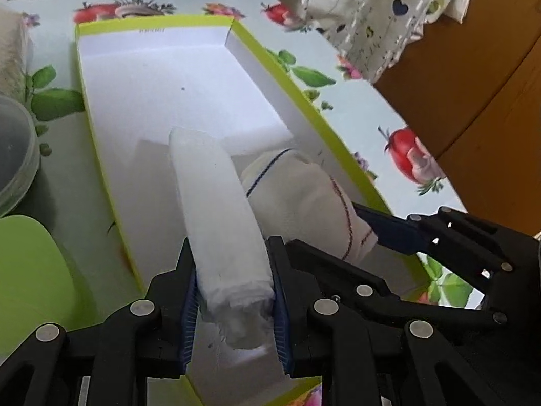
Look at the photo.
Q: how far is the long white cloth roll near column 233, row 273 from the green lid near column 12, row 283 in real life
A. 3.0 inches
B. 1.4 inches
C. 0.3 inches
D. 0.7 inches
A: A.
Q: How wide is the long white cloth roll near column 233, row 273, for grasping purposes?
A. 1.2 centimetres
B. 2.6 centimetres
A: B.
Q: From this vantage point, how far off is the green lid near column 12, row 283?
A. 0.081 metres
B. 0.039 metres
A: A.
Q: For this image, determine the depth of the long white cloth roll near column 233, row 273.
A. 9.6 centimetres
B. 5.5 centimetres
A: A.
